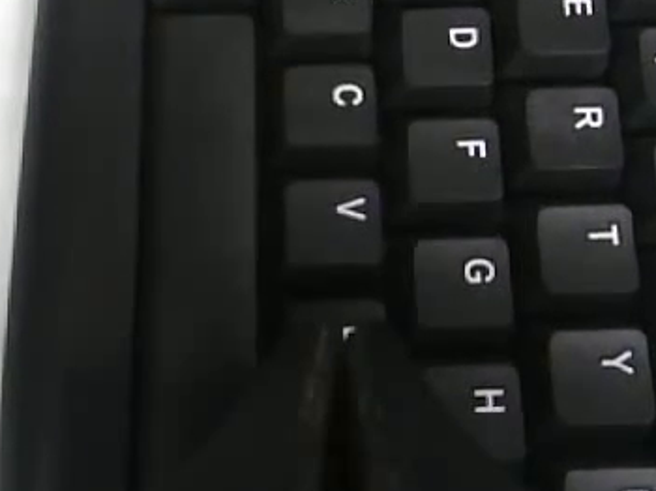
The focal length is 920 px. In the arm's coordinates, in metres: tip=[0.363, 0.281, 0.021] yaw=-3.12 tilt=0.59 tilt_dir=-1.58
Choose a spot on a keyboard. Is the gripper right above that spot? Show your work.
Keyboard: at (508, 66)
Going straight down, the gripper lands at: (334, 435)
Gap right in the image ≈ 0.027 m
Gap up in the image ≈ 0.058 m
Image right, in the arm's axes = (cos(yaw), sin(yaw)) = (cos(-3.12), sin(-3.12)) = (-1.000, -0.022)
Image up, in the arm's axes = (-sin(yaw), cos(yaw)) = (0.022, -1.000)
Move = gap right × image right + gap up × image up = 0.027 × (-1.000, -0.022) + 0.058 × (0.022, -1.000) = (-0.026, -0.059) m
New position = tip + move = (0.363, 0.281) + (-0.026, -0.059) = (0.337, 0.222) m
Length of the move = √((-0.026)² + (-0.059)²) = 0.064 m
Lined up (within 0.02 m)? 0.064 ≥ 0.02, so no
